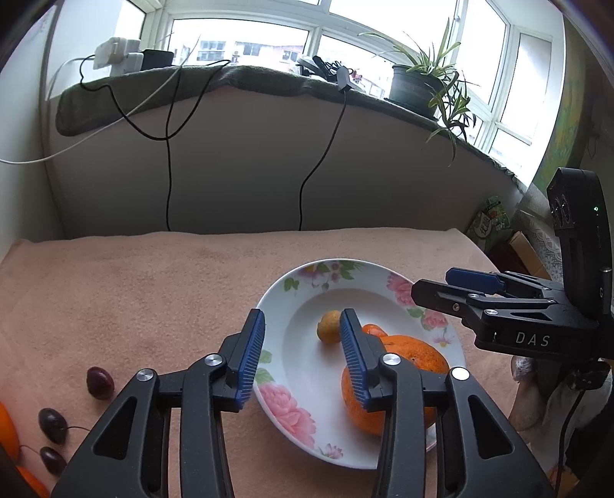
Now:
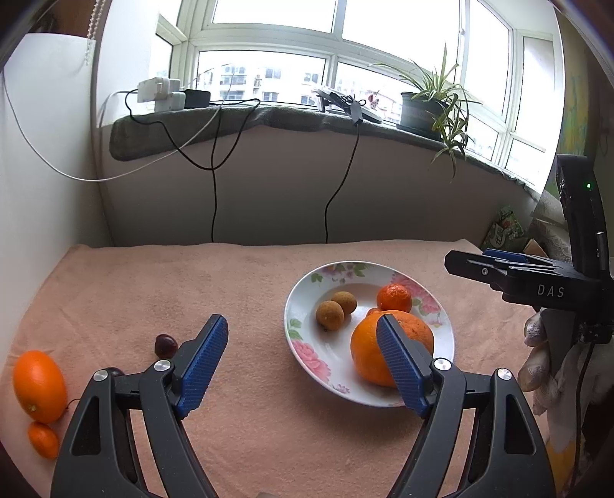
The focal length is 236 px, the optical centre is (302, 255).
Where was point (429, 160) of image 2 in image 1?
[423, 139]
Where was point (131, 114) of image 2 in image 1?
[81, 81]
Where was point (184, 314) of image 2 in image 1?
[120, 334]
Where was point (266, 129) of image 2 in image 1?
[233, 91]
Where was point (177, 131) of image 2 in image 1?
[127, 96]
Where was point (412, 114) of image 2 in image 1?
[404, 88]
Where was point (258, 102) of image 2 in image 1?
[227, 62]
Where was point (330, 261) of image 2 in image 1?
[309, 257]
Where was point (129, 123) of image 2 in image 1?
[78, 92]
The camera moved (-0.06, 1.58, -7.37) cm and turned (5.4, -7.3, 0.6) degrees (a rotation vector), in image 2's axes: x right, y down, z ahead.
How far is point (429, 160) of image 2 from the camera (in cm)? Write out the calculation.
Match in image 1: (423, 139)
Lens distortion: too large to triangulate
Estimated depth ≈ 47.8 cm
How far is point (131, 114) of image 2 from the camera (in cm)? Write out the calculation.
Match in image 1: (81, 81)
Lens distortion: too large to triangulate
Estimated depth ≈ 29.9 cm
